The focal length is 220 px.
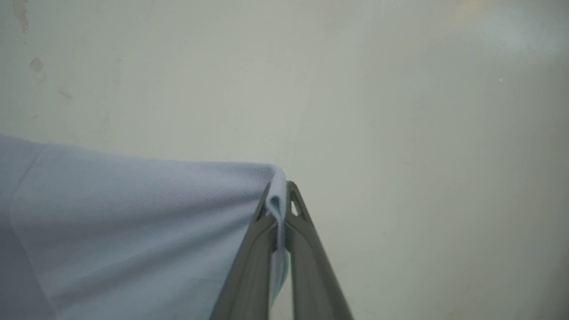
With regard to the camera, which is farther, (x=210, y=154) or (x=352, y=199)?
(x=352, y=199)

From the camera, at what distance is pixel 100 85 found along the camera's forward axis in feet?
0.86

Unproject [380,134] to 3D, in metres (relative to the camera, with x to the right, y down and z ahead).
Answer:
(0.142, -0.036, 0.317)

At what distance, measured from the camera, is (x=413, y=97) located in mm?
329

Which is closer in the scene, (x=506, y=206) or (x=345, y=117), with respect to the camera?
(x=345, y=117)

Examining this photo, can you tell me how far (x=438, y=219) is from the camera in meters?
0.34

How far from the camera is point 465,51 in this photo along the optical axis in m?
0.37

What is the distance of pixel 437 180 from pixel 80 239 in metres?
0.46

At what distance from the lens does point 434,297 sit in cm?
35.5

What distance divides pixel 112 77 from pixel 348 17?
1.100 ft

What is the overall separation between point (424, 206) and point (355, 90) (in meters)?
0.21

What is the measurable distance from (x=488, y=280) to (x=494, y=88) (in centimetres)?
34.8

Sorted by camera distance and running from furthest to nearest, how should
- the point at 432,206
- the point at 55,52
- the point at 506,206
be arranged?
1. the point at 506,206
2. the point at 432,206
3. the point at 55,52

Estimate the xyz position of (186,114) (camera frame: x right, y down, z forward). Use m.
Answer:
(-0.123, -0.058, 0.280)

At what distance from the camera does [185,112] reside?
0.916ft

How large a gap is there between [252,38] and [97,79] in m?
0.20

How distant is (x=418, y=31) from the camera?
1.157 feet

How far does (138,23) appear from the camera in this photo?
26.6 cm

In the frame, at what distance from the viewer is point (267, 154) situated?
0.30m

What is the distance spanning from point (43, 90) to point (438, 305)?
65.8 cm

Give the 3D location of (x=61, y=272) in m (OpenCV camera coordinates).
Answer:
(-0.226, 0.115, 0.211)

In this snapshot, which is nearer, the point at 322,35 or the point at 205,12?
the point at 205,12

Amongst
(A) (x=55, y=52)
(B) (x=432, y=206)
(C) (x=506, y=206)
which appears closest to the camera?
(A) (x=55, y=52)
